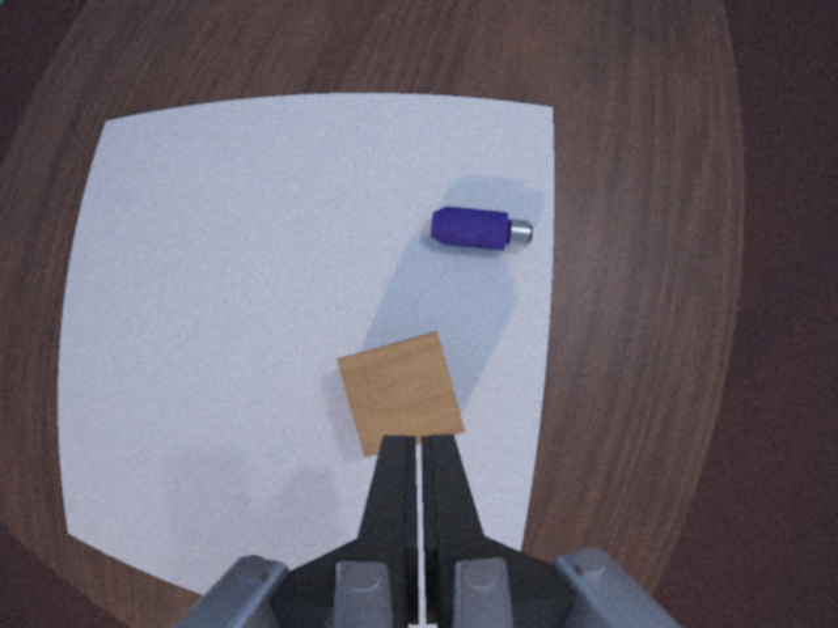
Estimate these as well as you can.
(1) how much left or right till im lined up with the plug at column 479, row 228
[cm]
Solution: Right by 3.2 cm.
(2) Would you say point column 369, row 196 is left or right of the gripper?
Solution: Left.
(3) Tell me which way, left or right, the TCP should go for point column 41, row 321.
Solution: Left.
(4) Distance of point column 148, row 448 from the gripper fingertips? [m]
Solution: 0.233 m.
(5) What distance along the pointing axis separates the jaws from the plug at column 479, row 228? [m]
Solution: 0.132 m.
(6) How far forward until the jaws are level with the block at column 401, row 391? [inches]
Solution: 3.4 in.
